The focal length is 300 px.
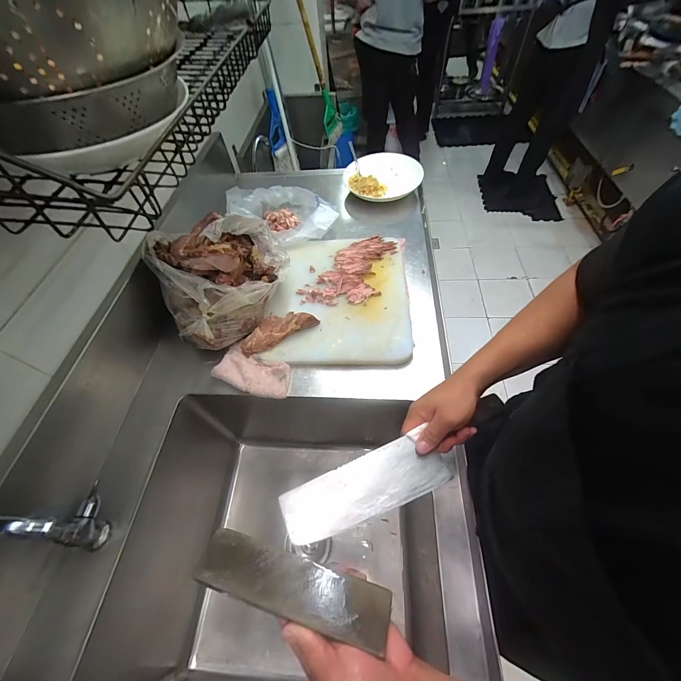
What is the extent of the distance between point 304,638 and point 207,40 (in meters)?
0.935

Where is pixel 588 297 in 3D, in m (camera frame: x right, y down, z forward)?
(0.297, -0.052, 0.354)

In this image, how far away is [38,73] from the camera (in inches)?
9.36

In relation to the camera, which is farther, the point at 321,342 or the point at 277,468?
the point at 277,468

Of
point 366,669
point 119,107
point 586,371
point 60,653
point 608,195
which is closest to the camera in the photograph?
point 586,371

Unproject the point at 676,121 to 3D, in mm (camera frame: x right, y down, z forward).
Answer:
(1444, -942, 1273)

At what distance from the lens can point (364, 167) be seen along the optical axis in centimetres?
100.7

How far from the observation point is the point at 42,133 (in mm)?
280

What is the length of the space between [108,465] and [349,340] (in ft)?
1.688

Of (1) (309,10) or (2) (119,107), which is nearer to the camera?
(2) (119,107)

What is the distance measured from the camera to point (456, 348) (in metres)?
1.780

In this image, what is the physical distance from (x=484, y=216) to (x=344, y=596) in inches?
95.85

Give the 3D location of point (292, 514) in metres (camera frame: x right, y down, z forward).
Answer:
(-0.054, 0.199, 0.337)

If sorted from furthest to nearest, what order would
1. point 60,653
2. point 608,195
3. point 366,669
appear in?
point 608,195 → point 60,653 → point 366,669

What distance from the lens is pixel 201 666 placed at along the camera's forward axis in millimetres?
651

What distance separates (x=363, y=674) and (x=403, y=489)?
160 millimetres

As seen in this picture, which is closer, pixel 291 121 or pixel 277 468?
pixel 277 468

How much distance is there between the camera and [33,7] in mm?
209

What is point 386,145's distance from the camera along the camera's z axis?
96.97 inches

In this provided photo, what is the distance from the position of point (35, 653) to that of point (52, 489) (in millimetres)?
224

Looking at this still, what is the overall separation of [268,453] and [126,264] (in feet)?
2.044

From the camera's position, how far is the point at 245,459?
88.8 cm

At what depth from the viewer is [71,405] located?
555 mm
